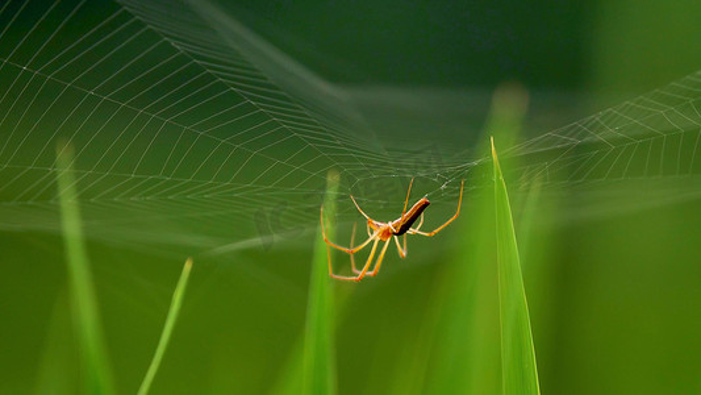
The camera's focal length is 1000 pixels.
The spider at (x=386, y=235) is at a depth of 20.2 centimeters.
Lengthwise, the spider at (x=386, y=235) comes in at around 2.9 centimeters.
